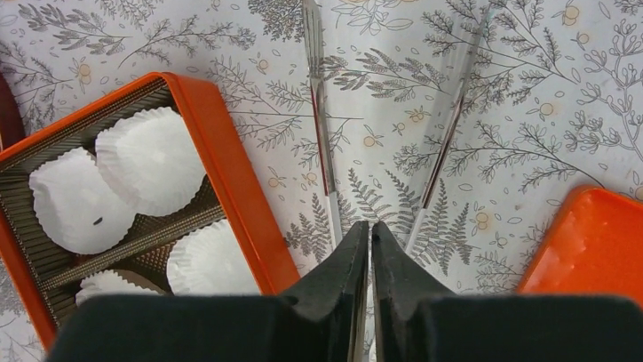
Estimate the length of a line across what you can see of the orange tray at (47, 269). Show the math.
Physical span ~ 21.4 cm
Opposite edges: (10, 272), (251, 166)
Apparent span = sqrt((251 - 10)**2 + (272 - 166)**2) = 263 px
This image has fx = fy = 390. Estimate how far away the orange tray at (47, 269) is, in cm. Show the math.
Distance = focal length * physical span / apparent span = 390 * 21.4 / 263 = 31.7 cm
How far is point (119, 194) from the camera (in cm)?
33.3
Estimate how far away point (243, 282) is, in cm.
33.3
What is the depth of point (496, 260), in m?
0.301
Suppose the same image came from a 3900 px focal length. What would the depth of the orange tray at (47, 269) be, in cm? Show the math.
Distance = focal length * physical span / apparent span = 3900 * 21.4 / 263 = 317.3 cm
